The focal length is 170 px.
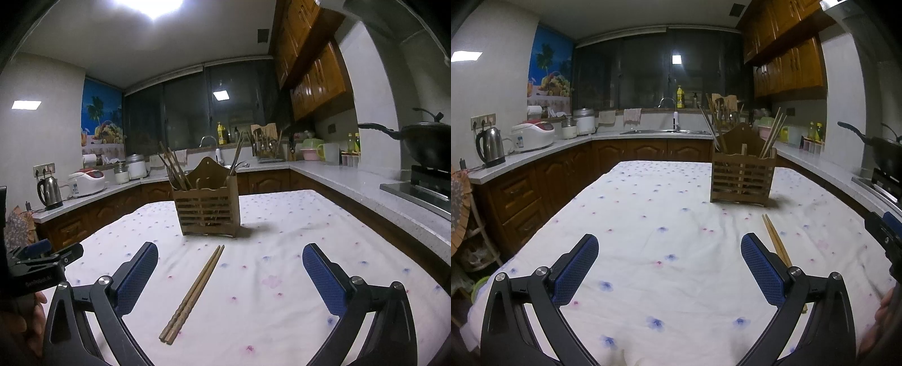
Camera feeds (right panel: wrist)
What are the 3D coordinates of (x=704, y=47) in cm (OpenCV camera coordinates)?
(45.8, -174.0, 165.9)

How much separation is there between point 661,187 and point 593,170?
1.305 m

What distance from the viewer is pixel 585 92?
1.950 meters

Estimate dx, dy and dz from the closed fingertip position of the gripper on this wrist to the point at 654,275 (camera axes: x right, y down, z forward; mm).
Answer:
(-18, 80, 69)

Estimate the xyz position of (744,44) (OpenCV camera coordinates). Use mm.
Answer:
(917, -1686, 1419)

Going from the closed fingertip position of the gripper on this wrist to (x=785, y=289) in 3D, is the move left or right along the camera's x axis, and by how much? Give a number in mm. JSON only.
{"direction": "right", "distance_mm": 52}

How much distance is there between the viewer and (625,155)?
149.2cm

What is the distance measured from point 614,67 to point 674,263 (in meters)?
2.422

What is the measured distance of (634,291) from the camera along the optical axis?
0.173 metres

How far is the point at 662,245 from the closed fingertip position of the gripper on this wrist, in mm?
139

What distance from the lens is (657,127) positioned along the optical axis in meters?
1.907

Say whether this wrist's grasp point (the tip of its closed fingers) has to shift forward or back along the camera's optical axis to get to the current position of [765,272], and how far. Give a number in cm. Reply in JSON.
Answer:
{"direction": "back", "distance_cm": 5.9}

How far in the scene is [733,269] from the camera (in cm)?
20.4

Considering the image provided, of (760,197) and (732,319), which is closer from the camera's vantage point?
(732,319)

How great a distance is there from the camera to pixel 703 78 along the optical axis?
1.799 metres

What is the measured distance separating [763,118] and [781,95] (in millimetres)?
373

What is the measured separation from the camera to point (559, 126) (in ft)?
4.791

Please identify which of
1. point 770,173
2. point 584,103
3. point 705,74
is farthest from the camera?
point 584,103

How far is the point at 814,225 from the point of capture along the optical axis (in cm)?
26.8

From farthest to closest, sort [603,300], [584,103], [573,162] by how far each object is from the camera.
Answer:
[584,103] > [573,162] > [603,300]

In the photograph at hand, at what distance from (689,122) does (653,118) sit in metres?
0.406

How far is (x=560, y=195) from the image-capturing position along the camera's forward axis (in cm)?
108.3

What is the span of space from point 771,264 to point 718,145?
31.7 cm

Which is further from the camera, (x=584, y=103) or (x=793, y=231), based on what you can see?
(x=584, y=103)

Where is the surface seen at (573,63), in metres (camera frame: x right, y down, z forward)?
(-1.337, -1.718, 1.717)

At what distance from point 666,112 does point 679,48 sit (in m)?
0.940

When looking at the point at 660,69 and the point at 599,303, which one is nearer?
the point at 599,303
